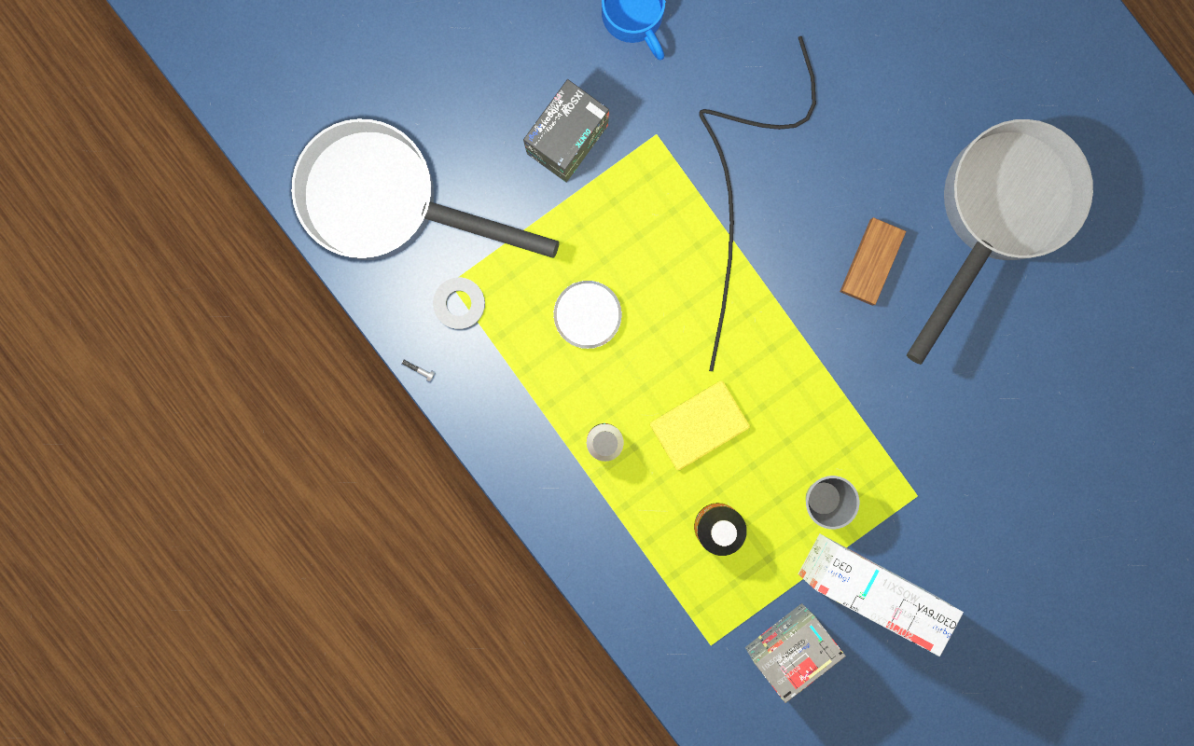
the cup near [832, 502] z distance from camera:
279 centimetres.
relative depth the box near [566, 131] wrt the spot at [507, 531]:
-89 centimetres.
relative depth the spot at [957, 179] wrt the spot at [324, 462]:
-73 centimetres.
